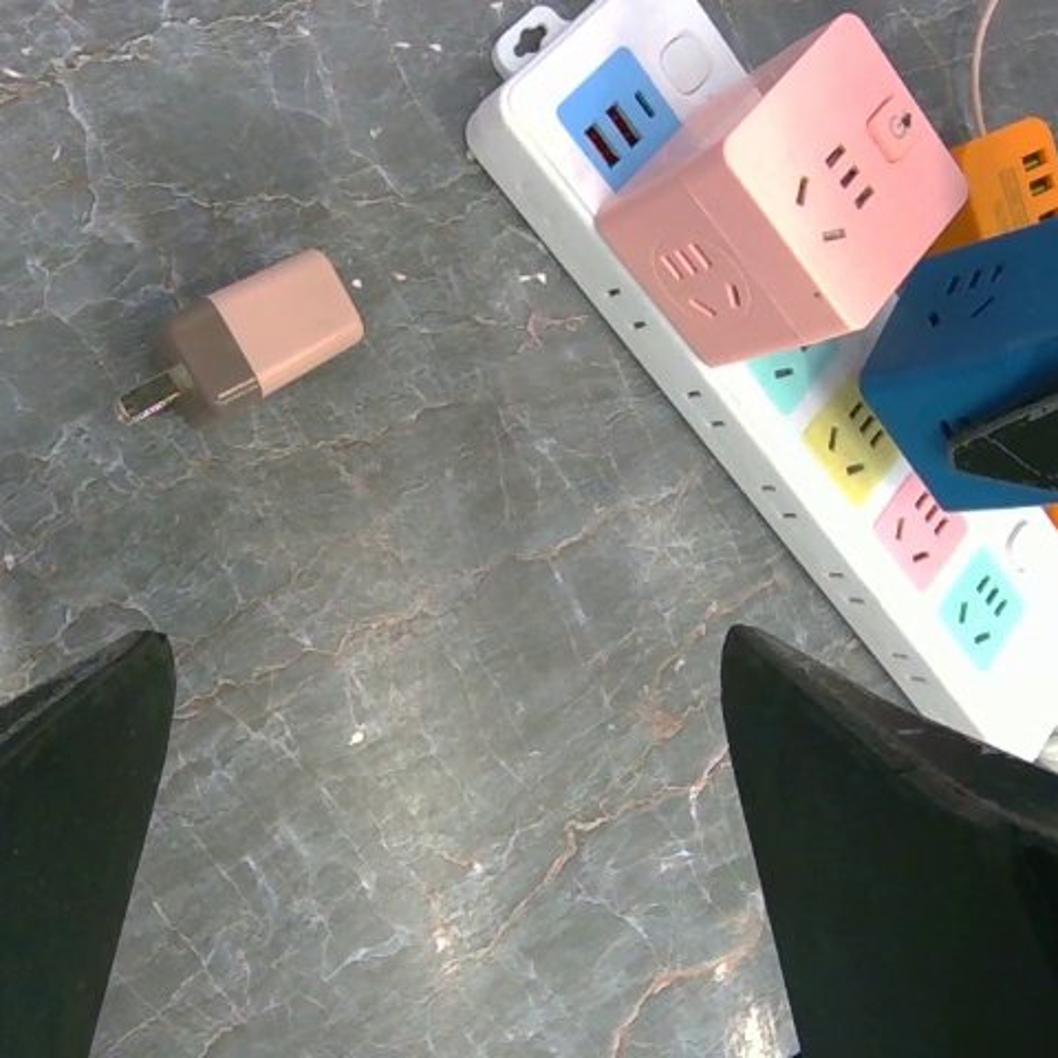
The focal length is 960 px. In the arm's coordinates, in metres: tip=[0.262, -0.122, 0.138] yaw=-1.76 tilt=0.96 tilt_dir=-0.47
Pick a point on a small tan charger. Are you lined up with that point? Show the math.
Small tan charger: at (243, 342)
Going straight down, the gripper lands at: (277, 609)
Offset right in the picture ≈ -0.017 m
Offset up in the picture ≈ 0.065 m
Picture right, in the arm's axes = (cos(yaw), sin(yaw)) = (cos(-1.76), sin(-1.76)) = (-0.188, -0.982)
Picture up, in the arm's axes = (-sin(yaw), cos(yaw)) = (0.982, -0.188)
Move = offset right * picture right + offset up * picture up = -0.017 * (-0.188, -0.982) + 0.065 * (0.982, -0.188) = (0.067, 0.004) m
Target = tip + move = (0.262, -0.122) + (0.067, 0.004) = (0.329, -0.118) m
Distance to move = sqrt(0.067^2 + 0.004^2) = 0.067 m
Lined up (within 0.02 m)? 0.067 >= 0.02, so no
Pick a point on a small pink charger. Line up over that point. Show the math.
Small pink charger: at (781, 214)
Going straight down, the gripper lands at: (277, 609)
Offset right in the picture ≈ 0.101 m
Offset up in the picture ≈ 0.095 m
Picture right, in the arm's axes = (cos(yaw), sin(yaw)) = (cos(-1.76), sin(-1.76)) = (-0.188, -0.982)
Picture up, in the arm's axes = (-sin(yaw), cos(yaw)) = (0.982, -0.188)
Move = offset right * picture right + offset up * picture up = 0.101 * (-0.188, -0.982) + 0.095 * (0.982, -0.188) = (0.074, -0.117) m
Target = tip + move = (0.262, -0.122) + (0.074, -0.117) = (0.336, -0.239) m
Distance to move = sqrt(0.074^2 + (-0.117)^2) = 0.138 m
Lined up already (within 0.02 m)? 0.138 >= 0.02, so no
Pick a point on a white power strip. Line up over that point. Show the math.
White power strip: at (964, 594)
Going straight down, the gripper lands at: (277, 609)
Offset right in the picture ≈ 0.235 m
Offset up in the picture ≈ 0.000 m
Picture right, in the arm's axes = (cos(yaw), sin(yaw)) = (cos(-1.76), sin(-1.76)) = (-0.188, -0.982)
Picture up, in the arm's axes = (-sin(yaw), cos(yaw)) = (0.982, -0.188)
Move = offset right * picture right + offset up * picture up = 0.235 * (-0.188, -0.982) + 0.000 * (0.982, -0.188) = (-0.044, -0.231) m
Target = tip + move = (0.262, -0.122) + (-0.044, -0.231) = (0.218, -0.353) m
Distance to move = sqrt((-0.044)^2 + (-0.231)^2) = 0.235 m
Lined up already (within 0.02 m)? 0.235 >= 0.02, so no
